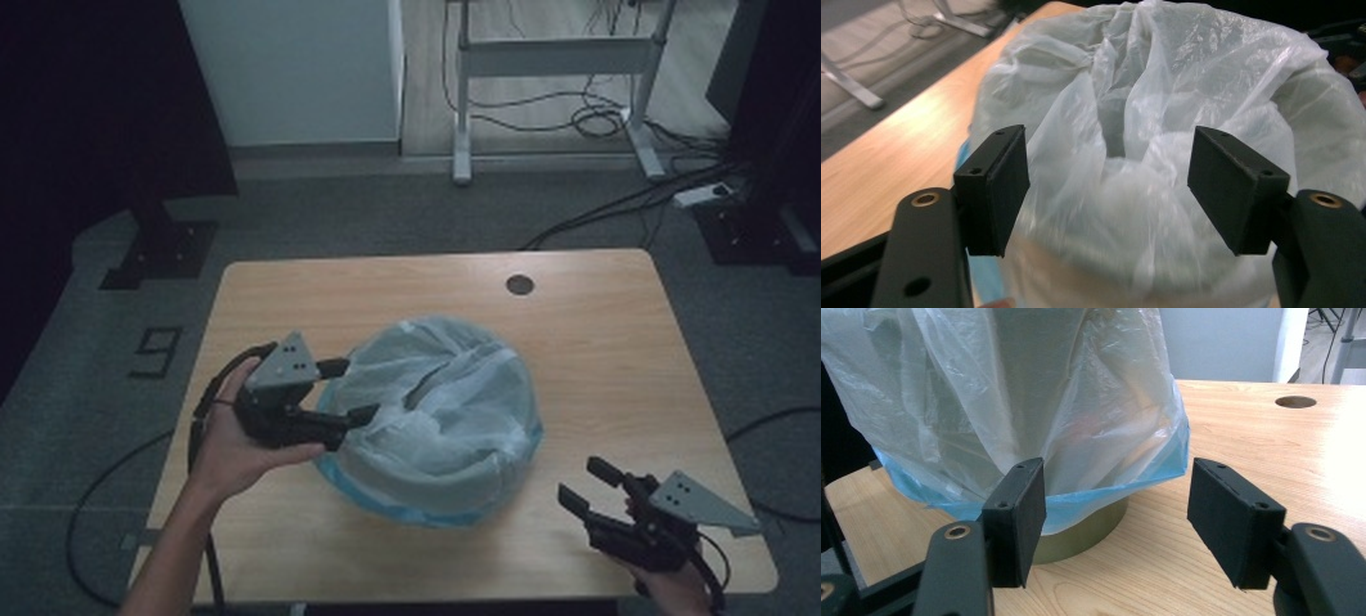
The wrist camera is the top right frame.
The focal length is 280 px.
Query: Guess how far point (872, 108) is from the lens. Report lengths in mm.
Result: About 1376 mm.
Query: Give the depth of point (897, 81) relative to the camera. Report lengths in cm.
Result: Close to 153 cm.
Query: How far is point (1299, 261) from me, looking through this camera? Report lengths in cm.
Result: Depth: 7 cm.
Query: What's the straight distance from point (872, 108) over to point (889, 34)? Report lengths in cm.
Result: Roughly 77 cm in a straight line.
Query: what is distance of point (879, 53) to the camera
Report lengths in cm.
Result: 171 cm, roughly.
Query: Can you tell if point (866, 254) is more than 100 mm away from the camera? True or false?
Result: False.
